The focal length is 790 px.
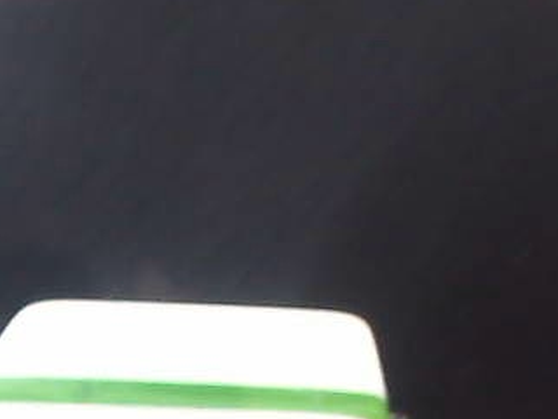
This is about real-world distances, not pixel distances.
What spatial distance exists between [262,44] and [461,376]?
0.264 ft

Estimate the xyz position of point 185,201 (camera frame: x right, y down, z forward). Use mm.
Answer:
(-19, -2, 165)

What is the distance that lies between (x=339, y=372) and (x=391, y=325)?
89 millimetres

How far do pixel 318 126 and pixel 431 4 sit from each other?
33 millimetres

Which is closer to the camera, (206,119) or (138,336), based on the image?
(138,336)

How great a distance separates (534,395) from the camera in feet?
0.56

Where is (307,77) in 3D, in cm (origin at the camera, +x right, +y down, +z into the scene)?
(0.6, -2.7, 15.8)

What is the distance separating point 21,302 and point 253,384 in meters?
0.11

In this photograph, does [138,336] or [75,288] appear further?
[75,288]

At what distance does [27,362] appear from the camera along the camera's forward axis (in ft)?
0.27

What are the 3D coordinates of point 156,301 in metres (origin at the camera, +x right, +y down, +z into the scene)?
(-0.026, 0.019, 0.171)

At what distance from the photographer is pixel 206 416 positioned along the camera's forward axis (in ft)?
0.24

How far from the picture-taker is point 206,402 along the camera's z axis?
7.8cm

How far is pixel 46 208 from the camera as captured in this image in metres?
0.17

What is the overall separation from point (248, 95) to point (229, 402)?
92mm

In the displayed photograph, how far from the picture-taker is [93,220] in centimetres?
16.7

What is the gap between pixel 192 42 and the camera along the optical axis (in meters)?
0.16

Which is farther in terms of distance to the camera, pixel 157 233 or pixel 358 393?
pixel 157 233

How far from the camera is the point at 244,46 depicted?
15.7cm

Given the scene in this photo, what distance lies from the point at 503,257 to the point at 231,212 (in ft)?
0.18

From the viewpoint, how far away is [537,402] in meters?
0.17
